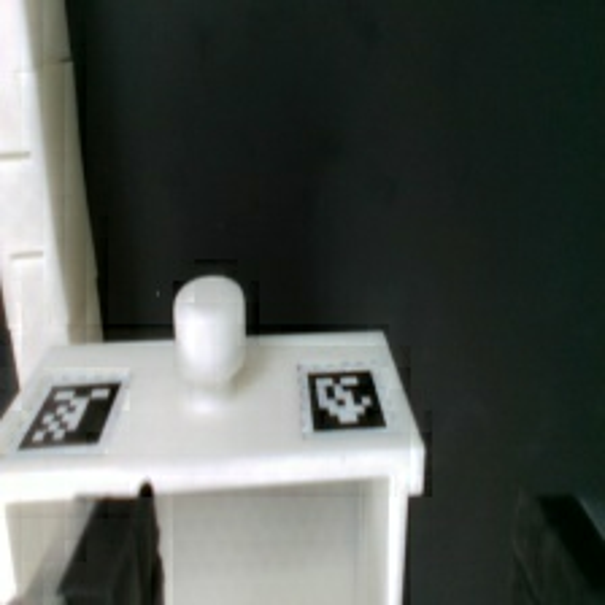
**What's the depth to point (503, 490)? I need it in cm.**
I'd say 22.6 centimeters.

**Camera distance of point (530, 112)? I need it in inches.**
Point (530, 112) sits about 7.3 inches away.

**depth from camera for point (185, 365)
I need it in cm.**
The depth is 11.5 centimeters.

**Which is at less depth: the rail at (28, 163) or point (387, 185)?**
Should be the rail at (28, 163).

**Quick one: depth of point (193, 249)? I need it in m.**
Roughly 0.187 meters from the viewpoint.

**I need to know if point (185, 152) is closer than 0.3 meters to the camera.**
yes

